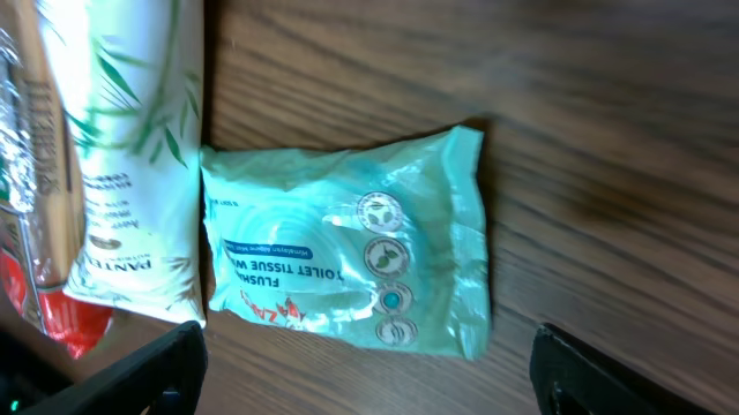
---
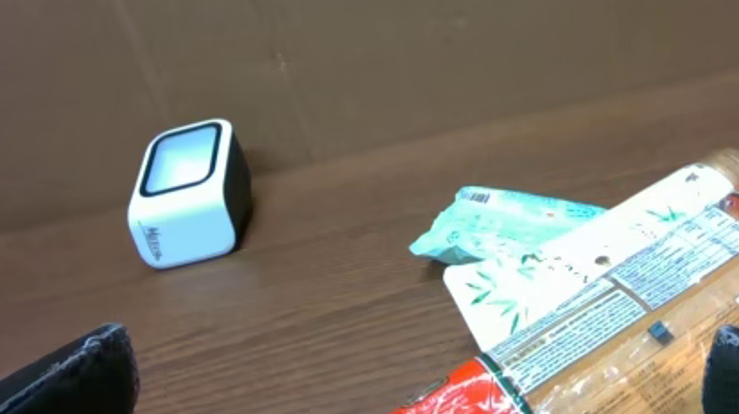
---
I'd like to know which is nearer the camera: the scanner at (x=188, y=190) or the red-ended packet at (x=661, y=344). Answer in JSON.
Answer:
{"answer": "red-ended packet"}
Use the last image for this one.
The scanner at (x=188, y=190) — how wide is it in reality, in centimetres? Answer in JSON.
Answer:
{"answer_cm": 11.2}
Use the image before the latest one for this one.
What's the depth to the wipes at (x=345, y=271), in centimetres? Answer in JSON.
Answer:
{"answer_cm": 12.6}
